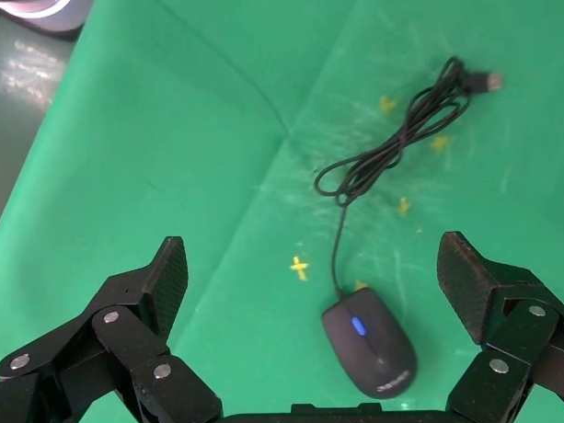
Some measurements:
1. Before I do anything, I need to know how wide the black mouse is. [centimeters] A rough figure will do.
6 centimetres or so.
2. Estimate how far from the lens the black mouse is. [centimeters] A rough figure will do.
It's roughly 34 centimetres from the lens.
3. Please estimate the real-world length of the black mouse, taking its longest visible dimension. [centimeters] A rough figure will do.
10 centimetres.
